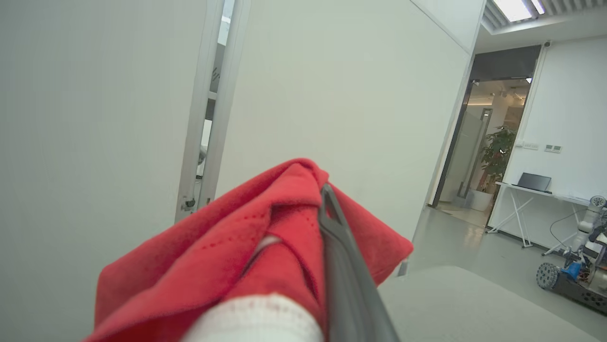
Prompt: Pixel (432,153) — depth, in cm?
Response: 101.3 centimetres.

Prompt: Work out how far pixel (85,82) is from the camera's viewpoint. Measure in cm.
Response: 42.5 centimetres.

Prompt: Pick the farther one: pixel (547,106) or pixel (188,124).
Response: Pixel (547,106).

Prompt: Pixel (454,98) and pixel (550,71): how much farther off is the second one, in cm?
Response: 165.8 centimetres.

